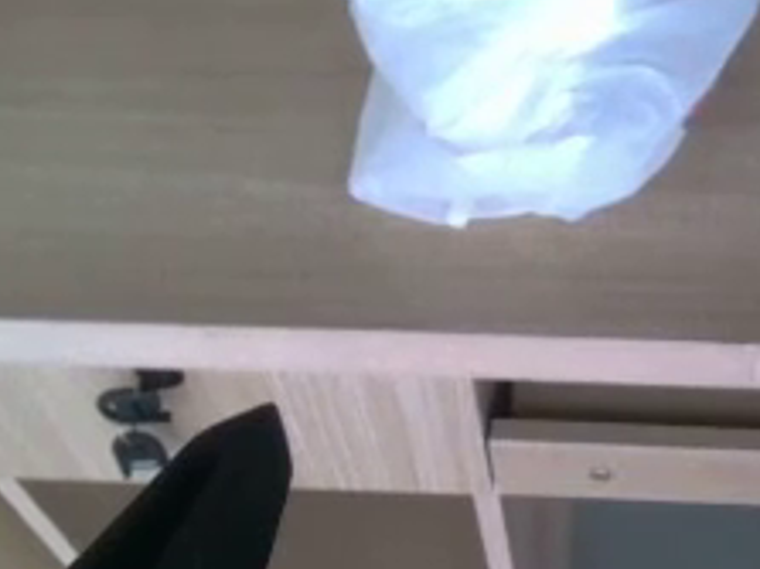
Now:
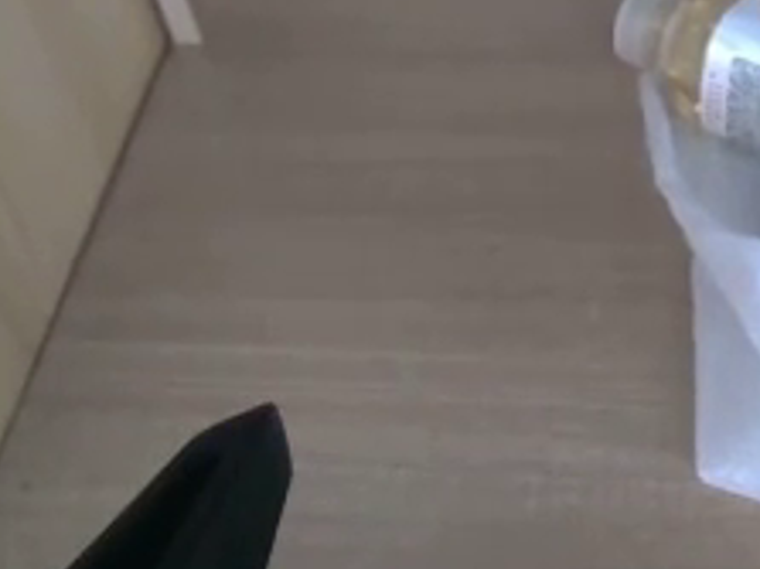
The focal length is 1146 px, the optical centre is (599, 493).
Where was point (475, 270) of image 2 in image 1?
[209, 56]
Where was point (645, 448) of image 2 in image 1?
[323, 182]
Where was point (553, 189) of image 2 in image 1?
out of view
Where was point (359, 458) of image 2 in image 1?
[81, 189]
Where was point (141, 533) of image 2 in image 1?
on the gripper
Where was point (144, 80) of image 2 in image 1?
out of view
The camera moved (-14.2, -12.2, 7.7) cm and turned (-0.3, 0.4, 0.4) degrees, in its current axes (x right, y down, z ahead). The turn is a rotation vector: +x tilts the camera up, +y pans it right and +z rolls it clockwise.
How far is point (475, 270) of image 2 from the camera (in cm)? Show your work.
Same point in image 1: (209, 56)
Lens distortion: small
Corrected for the turn = (209, 56) rotated by (0.3, -0.4, -0.4) degrees = (196, 51)
Shift in x = 196 - 475 = -279 px
Pixels from centre = 196 - 599 = -403 px
Depth = (focal length * move right - pixels from centre * move ahead) / shift = (1146 * (-14.2) - (-403) * 7.7) / (-279) = (-16273.2 - (-3103.1)) / (-279) = -13170.1 / (-279) = 47.2 cm
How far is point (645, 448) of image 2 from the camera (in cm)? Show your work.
Same point in image 1: (323, 182)
Lens distortion: small
Corrected for the turn = (323, 182) rotated by (0.3, -0.4, -0.4) degrees = (312, 177)
Shift in x = 312 - 645 = -333 px
Pixels from centre = 312 - 599 = -287 px
Depth = (focal length * move right - pixels from centre * move ahead) / shift = (1146 * (-14.2) - (-287) * 7.7) / (-333) = (-16273.2 - (-2209.9)) / (-333) = -14063.3 / (-333) = 42.2 cm
